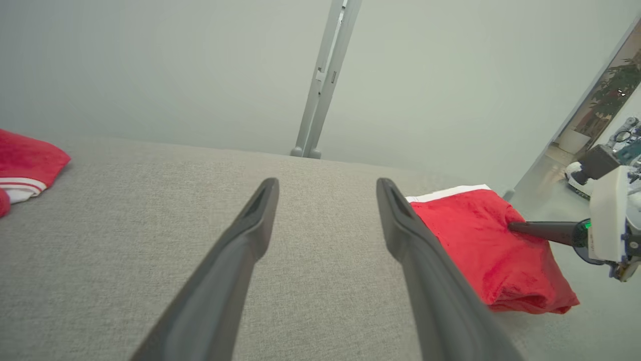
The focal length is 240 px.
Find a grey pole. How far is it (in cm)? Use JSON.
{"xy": [325, 80], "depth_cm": 73.0}
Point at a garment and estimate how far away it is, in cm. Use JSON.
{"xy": [493, 250], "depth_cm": 30.0}
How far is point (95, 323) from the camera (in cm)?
16.7
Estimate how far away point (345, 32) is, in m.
0.671
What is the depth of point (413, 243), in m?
0.075
